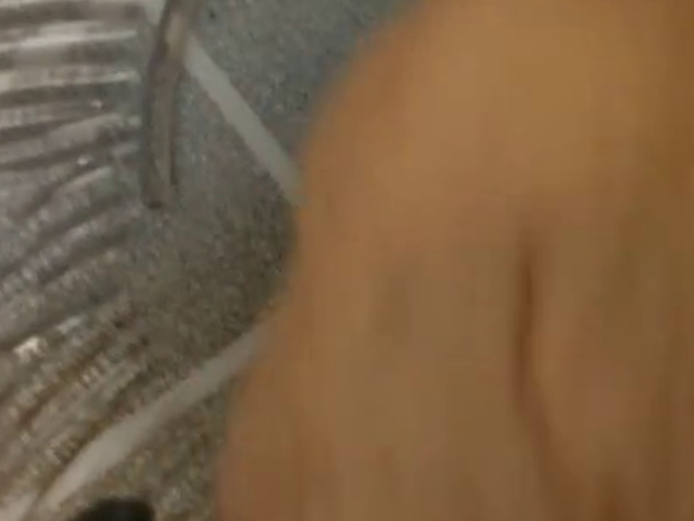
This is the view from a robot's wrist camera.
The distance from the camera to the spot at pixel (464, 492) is 0.104m.
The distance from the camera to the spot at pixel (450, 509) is 0.104m.
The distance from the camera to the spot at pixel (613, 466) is 0.101m.
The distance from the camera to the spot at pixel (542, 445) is 0.102m.
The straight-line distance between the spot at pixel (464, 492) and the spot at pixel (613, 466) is 0.010m.
